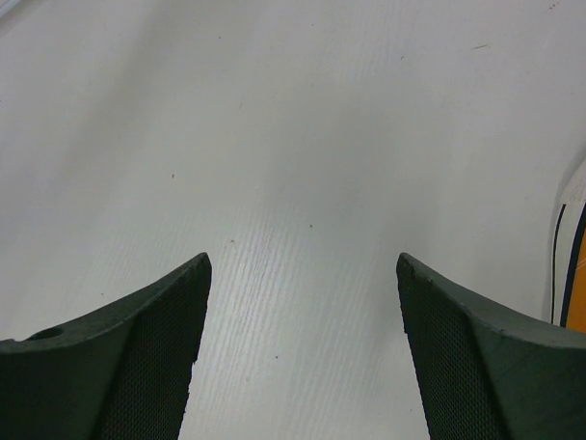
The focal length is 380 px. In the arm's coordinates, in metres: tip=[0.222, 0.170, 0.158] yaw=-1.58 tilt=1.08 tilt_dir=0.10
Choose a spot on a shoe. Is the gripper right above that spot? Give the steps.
Shoe: at (585, 233)
Where the gripper would land: (343, 274)
Gap right in the picture ≈ 0.158 m
Gap up in the picture ≈ 0.022 m
Picture right, in the arm's axes = (cos(yaw), sin(yaw)) = (cos(-1.58), sin(-1.58)) = (-0.009, -1.000)
Picture up, in the arm's axes = (-sin(yaw), cos(yaw)) = (1.000, -0.009)
Move = gap right × picture right + gap up × picture up = 0.158 × (-0.009, -1.000) + 0.022 × (1.000, -0.009) = (0.021, -0.158) m
Goal = tip + move = (0.222, 0.170) + (0.021, -0.158) = (0.243, 0.012) m
Distance to move = √(0.021² + (-0.158)²) = 0.159 m
Lined up (within 0.02 m)? 0.159 ≥ 0.02, so no
